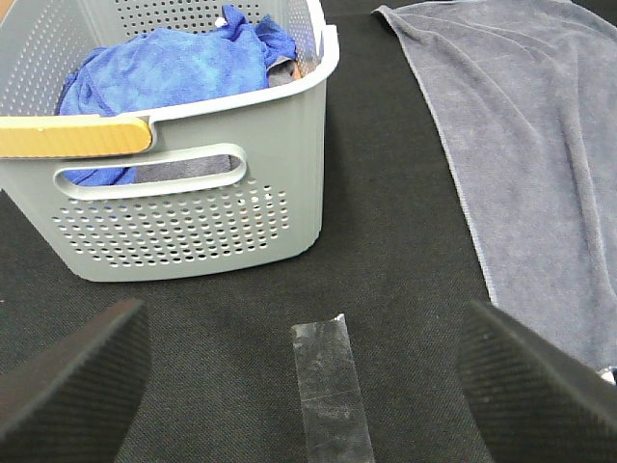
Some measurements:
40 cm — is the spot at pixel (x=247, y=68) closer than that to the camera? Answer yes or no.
no
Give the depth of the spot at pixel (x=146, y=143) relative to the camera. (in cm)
~27.1 cm
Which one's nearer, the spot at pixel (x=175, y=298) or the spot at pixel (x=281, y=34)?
the spot at pixel (x=175, y=298)
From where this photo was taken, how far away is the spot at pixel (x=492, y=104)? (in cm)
~55.9 cm
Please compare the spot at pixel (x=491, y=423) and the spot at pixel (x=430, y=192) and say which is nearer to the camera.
the spot at pixel (x=491, y=423)
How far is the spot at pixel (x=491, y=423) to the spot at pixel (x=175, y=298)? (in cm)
~33.5 cm
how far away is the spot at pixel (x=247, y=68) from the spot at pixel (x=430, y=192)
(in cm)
~23.3 cm
